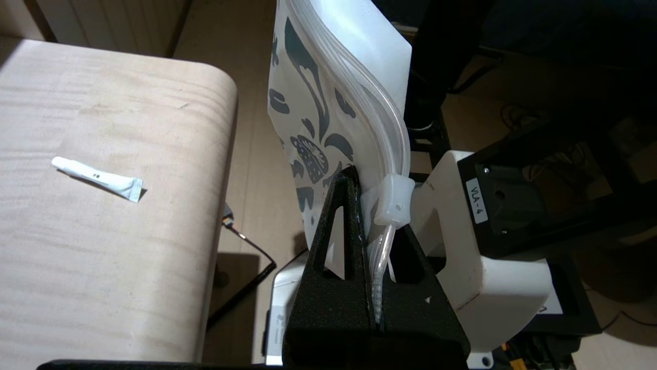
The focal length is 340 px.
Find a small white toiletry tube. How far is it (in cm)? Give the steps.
Pixel: (97, 179)
Endpoints: (56, 156), (142, 193)
Size in pixels = sqrt((142 - 56)**2 + (193 - 156)**2) = 94 px
Real size ~ 7.5 cm
Depth = focal length * real size / size in pixels = 340 * 7.5 / 94 = 27.1 cm
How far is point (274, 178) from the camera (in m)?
1.19
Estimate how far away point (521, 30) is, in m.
1.28
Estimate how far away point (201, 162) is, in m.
0.31
